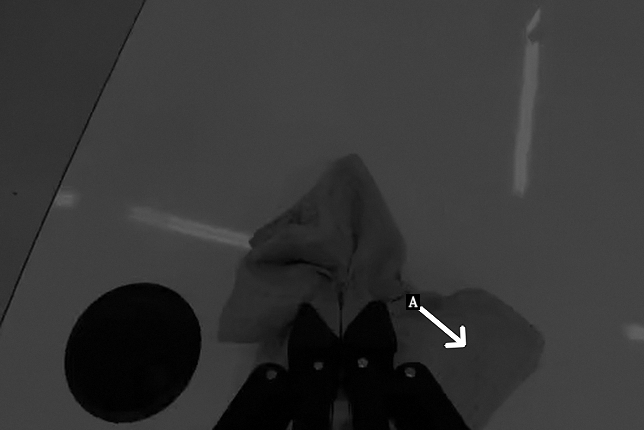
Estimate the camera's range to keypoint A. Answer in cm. Measured from the camera, keypoint A is 20.0 centimetres away.
